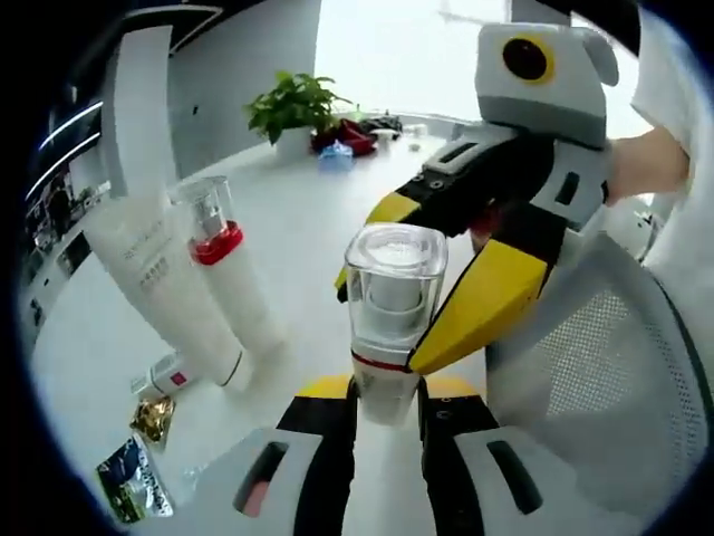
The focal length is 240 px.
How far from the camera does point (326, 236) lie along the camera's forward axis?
371 millimetres

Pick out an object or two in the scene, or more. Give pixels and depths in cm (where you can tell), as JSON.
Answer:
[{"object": "potted plant", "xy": [293, 106], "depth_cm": 58.6}, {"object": "clear-capped bottle", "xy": [392, 319]}, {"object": "small white tube", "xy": [172, 374]}]

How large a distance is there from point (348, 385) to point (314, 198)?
1.538 feet

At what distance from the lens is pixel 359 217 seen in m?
0.424

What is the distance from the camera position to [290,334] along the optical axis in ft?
0.751

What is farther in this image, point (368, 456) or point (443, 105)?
point (443, 105)

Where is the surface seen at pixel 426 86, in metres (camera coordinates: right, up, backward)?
(0.396, 1.582, -1.492)

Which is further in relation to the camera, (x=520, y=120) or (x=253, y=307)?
(x=253, y=307)

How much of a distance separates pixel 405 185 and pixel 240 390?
20.9cm

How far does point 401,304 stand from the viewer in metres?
0.062

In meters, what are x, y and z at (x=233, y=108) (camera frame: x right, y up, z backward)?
(-1.557, 1.769, -1.683)

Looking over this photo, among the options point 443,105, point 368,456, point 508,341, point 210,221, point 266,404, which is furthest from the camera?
point 443,105

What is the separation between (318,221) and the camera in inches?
16.08

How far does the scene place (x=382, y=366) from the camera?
7.4 cm

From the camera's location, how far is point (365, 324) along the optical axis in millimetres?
68

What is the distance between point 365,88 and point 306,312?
6.971 feet

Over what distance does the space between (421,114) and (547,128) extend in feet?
6.804

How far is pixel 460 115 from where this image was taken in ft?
5.310
